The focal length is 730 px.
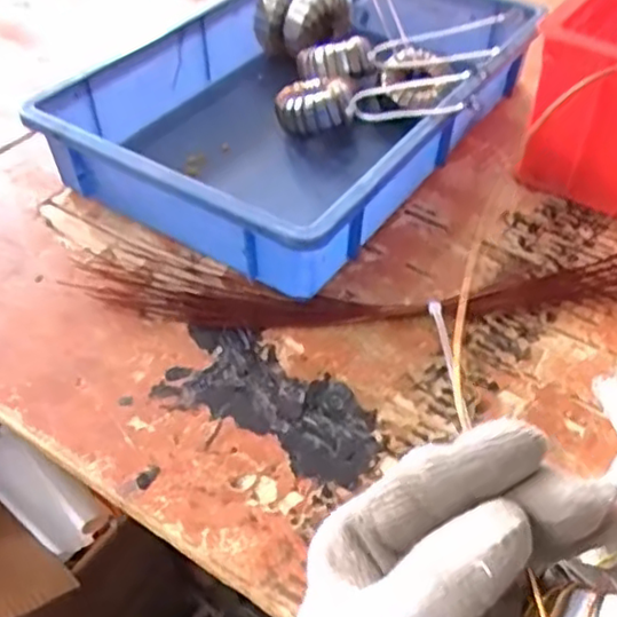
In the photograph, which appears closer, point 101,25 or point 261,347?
point 261,347

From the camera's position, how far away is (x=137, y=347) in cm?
52.4

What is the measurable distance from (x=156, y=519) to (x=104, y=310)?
6.89 inches

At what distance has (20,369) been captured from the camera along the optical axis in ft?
1.673

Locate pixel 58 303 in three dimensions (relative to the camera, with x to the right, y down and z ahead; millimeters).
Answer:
(-187, -4, 554)

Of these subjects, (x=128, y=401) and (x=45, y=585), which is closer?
(x=128, y=401)

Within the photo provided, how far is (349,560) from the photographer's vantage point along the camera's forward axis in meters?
0.272

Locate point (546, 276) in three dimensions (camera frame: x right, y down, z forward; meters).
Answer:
(0.181, -0.024, 0.551)

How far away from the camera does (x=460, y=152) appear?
672 mm

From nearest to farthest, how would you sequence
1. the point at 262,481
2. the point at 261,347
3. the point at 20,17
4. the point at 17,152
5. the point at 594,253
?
the point at 262,481 → the point at 261,347 → the point at 594,253 → the point at 17,152 → the point at 20,17

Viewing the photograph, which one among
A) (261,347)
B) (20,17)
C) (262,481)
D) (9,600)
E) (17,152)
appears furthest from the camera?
(20,17)

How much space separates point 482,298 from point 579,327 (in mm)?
74

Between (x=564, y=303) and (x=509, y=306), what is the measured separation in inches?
1.65

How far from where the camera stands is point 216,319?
534 millimetres

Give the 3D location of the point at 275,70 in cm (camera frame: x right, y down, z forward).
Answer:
(-3.4, -24.4, 74.7)

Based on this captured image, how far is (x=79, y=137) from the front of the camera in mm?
544

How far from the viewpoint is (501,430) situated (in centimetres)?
24.6

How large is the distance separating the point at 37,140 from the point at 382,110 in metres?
0.317

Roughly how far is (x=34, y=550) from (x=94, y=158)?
0.559m

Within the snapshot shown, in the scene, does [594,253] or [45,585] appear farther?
[45,585]

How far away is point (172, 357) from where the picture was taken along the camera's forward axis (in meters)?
0.513

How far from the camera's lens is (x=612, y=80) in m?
0.532

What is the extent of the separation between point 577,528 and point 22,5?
2.923 feet
